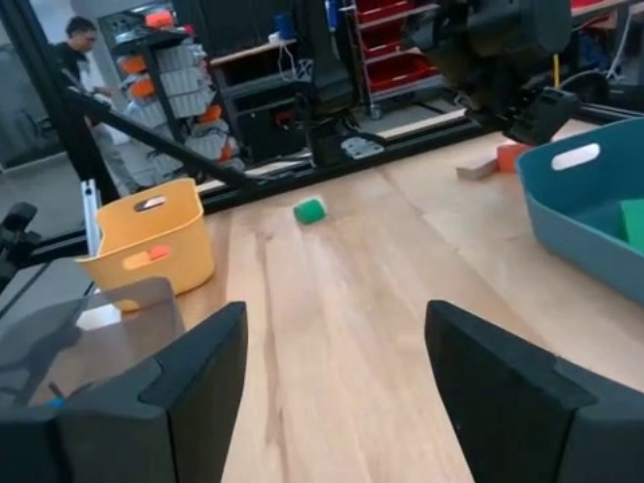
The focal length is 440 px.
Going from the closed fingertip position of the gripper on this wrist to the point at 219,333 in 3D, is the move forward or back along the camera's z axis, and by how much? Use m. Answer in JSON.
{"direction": "back", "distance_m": 0.027}

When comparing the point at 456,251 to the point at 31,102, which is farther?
the point at 31,102

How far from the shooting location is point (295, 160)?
2.565 ft

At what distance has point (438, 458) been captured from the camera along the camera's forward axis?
24.3 centimetres

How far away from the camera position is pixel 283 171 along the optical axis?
0.720 meters

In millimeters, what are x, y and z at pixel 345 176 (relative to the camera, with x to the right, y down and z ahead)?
(36, -103, 690)

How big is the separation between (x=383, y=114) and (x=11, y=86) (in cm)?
406.6

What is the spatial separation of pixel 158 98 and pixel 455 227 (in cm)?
235.6

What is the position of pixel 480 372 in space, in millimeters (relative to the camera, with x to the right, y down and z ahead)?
(29, 24, 82)

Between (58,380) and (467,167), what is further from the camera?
(467,167)

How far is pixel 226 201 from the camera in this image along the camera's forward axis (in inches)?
26.66

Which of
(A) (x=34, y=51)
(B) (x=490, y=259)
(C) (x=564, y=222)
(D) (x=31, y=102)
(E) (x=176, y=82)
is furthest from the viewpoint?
(D) (x=31, y=102)

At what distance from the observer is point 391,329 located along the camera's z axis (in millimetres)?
346

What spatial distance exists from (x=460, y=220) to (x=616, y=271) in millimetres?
181

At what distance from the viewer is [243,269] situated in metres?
0.495

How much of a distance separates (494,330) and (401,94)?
430.6cm

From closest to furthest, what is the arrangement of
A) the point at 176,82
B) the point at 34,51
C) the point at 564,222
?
1. the point at 564,222
2. the point at 34,51
3. the point at 176,82

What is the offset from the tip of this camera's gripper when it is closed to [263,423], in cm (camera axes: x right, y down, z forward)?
(-4.3, 10.4, 18.1)

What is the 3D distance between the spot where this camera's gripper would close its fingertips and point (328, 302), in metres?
0.291

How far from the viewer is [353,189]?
0.629 m

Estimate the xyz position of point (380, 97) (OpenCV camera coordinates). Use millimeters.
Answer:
(534, -1335, 4055)

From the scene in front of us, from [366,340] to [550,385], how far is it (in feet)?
0.926

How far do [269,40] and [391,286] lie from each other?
11.890ft

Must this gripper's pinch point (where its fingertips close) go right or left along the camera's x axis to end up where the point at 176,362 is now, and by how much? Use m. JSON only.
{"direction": "left", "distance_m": 0.027}

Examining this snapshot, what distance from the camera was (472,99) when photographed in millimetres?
474

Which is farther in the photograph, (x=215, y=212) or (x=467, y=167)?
(x=215, y=212)

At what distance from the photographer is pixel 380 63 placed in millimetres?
3955
